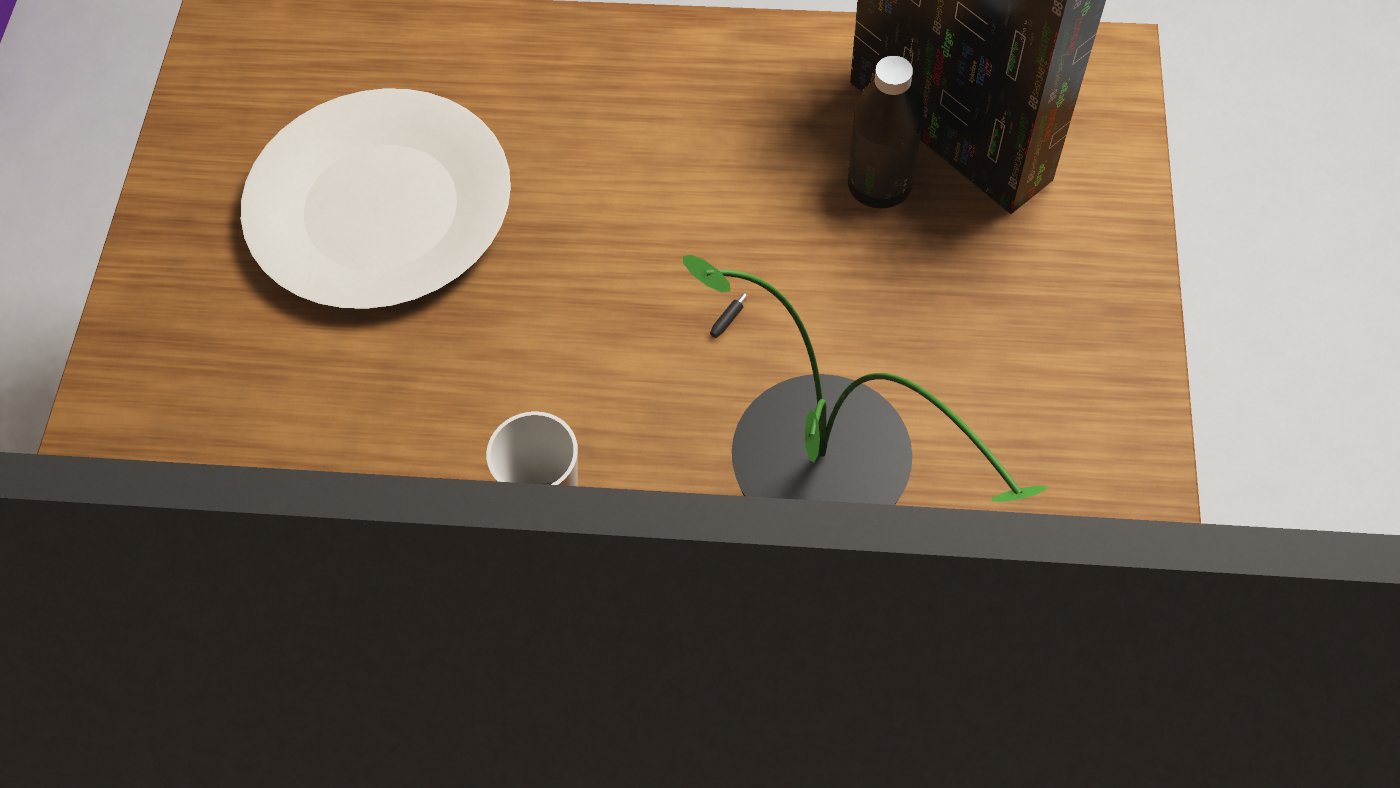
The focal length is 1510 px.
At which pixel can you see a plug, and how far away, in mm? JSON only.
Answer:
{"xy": [728, 316], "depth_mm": 1288}

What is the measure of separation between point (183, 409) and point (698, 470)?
437mm

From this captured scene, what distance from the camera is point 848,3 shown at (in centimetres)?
230.5

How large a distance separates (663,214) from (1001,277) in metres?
0.303

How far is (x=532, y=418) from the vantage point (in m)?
1.148

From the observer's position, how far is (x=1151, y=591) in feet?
1.953

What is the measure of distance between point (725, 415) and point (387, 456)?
0.280 m

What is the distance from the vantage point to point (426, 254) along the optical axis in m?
1.334

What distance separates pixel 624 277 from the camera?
1.323 metres

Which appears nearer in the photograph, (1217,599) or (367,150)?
(1217,599)

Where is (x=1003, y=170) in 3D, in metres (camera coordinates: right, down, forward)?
(0.262, -0.193, 1.308)

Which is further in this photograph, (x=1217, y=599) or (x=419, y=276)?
(x=419, y=276)

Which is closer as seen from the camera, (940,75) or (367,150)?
(940,75)

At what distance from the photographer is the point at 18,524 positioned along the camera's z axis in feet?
2.058

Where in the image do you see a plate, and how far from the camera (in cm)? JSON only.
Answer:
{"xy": [375, 198], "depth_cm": 136.6}

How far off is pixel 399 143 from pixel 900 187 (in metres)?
0.460

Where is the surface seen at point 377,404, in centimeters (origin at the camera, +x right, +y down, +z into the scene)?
(-27.0, 0.9, 126.9)

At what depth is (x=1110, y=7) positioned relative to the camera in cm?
228.6

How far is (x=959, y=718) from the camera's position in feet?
2.493
